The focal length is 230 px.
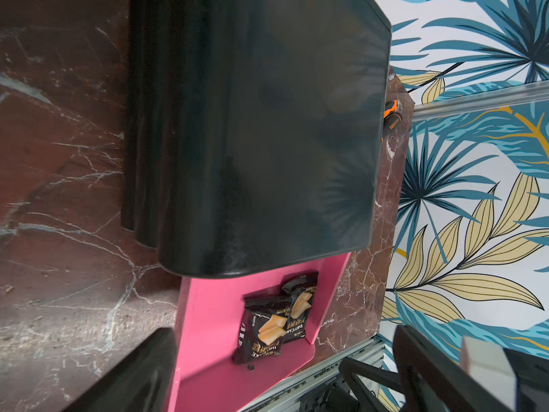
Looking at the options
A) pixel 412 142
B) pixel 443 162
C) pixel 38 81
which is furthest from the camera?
pixel 412 142

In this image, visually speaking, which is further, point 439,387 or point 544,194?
point 544,194

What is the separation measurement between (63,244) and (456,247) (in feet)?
2.767

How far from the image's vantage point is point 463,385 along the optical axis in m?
0.061

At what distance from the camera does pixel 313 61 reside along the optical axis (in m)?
0.143

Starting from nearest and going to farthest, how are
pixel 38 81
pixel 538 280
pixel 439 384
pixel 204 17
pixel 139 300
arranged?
1. pixel 439 384
2. pixel 204 17
3. pixel 38 81
4. pixel 139 300
5. pixel 538 280

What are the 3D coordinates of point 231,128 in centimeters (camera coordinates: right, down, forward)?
(-2.1, -3.6, 11.4)

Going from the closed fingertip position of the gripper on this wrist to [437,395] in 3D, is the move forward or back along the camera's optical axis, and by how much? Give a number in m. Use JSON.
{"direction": "back", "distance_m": 0.026}

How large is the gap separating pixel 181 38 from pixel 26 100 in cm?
17.4

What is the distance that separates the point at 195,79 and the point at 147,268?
22.1 cm

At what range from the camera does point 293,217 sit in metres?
0.144

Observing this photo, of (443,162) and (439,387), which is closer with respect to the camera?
(439,387)

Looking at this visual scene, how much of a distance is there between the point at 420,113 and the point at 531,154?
30.6cm

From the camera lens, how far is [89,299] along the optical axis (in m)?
0.232

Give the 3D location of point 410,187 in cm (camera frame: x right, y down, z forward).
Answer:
(46.5, -5.9, 76.7)

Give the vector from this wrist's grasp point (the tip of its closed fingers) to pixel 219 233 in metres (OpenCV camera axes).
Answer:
(-0.031, -0.037, 0.019)

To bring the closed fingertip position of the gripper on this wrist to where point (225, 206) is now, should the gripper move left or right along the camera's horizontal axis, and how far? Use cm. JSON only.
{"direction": "left", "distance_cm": 2.8}

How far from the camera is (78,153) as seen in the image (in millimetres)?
217

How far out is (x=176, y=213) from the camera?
0.117m

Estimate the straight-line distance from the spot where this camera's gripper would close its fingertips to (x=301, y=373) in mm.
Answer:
471

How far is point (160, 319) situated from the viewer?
0.910 feet

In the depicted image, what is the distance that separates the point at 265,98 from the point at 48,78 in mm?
205

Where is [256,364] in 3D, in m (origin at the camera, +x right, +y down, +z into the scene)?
(-0.018, 0.157, 0.245)

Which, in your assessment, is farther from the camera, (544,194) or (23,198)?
(544,194)

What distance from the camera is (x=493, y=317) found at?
56.7cm

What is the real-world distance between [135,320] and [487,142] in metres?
0.895

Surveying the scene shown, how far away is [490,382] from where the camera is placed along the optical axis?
0.410 ft
